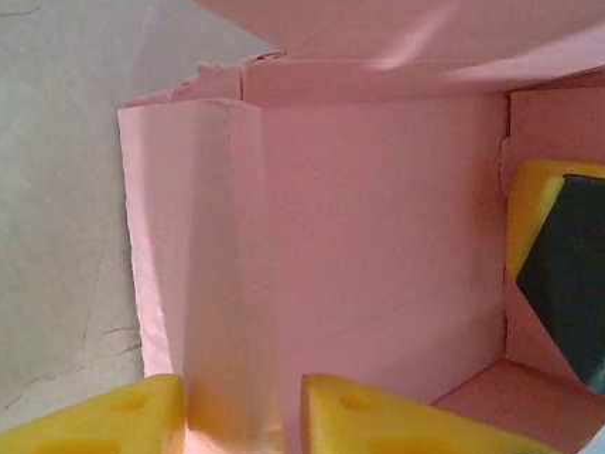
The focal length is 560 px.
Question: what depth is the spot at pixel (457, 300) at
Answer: 184 millimetres

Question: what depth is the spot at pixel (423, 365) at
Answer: 175 millimetres

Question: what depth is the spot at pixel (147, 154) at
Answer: 92 millimetres

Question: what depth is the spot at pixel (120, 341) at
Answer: 108 millimetres

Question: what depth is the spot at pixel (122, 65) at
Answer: 99 millimetres

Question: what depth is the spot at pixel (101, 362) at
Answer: 106 millimetres

